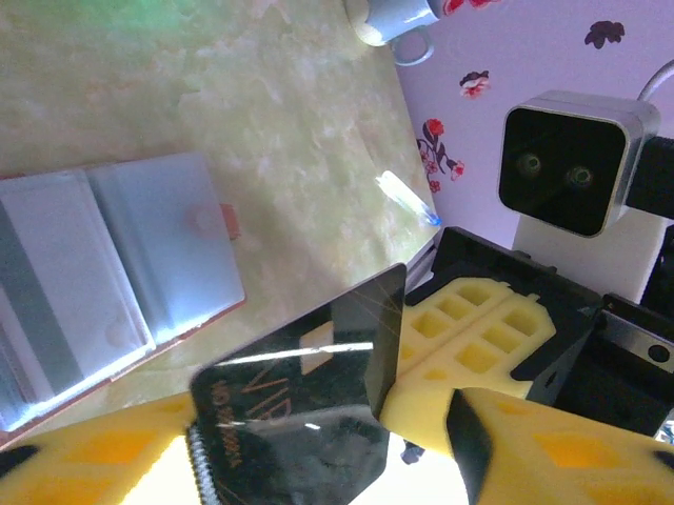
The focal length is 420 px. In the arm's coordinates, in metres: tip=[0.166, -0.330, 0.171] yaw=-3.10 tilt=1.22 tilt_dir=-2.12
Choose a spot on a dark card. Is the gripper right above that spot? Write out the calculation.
Dark card: at (300, 390)
Going straight down, the gripper lands at: (51, 393)
Gap right in the image ≈ -0.012 m, ignoring height (the point only appears right of the landing spot because of the viewpoint)
Gap up in the image ≈ -0.002 m
Image right, in the arm's axes = (cos(yaw), sin(yaw)) = (cos(-3.10), sin(-3.10)) = (-0.999, -0.042)
Image up, in the arm's axes = (-sin(yaw), cos(yaw)) = (0.042, -0.999)
Move = gap right * image right + gap up * image up = -0.012 * (-0.999, -0.042) + (-0.002) * (0.042, -0.999) = (0.012, 0.003) m
New position = tip + move = (0.166, -0.330) + (0.012, 0.003) = (0.178, -0.327) m
Length of the move = sqrt(0.012^2 + 0.003^2) = 0.012 m
Lined up (within 0.02 m)? 0.012 < 0.02, so yes
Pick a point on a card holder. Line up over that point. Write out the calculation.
Card holder: at (113, 256)
Going straight down, the gripper lands at: (51, 393)
Gap right in the image ≈ 0.011 m
Gap up in the image ≈ 0.066 m
Image right, in the arm's axes = (cos(yaw), sin(yaw)) = (cos(-3.10), sin(-3.10)) = (-0.999, -0.042)
Image up, in the arm's axes = (-sin(yaw), cos(yaw)) = (0.042, -0.999)
Move = gap right * image right + gap up * image up = 0.011 * (-0.999, -0.042) + 0.066 * (0.042, -0.999) = (-0.008, -0.066) m
New position = tip + move = (0.166, -0.330) + (-0.008, -0.066) = (0.158, -0.396) m
Length of the move = sqrt((-0.008)^2 + (-0.066)^2) = 0.066 m
Lined up to begin with (within 0.02 m)? 0.066 >= 0.02, so no
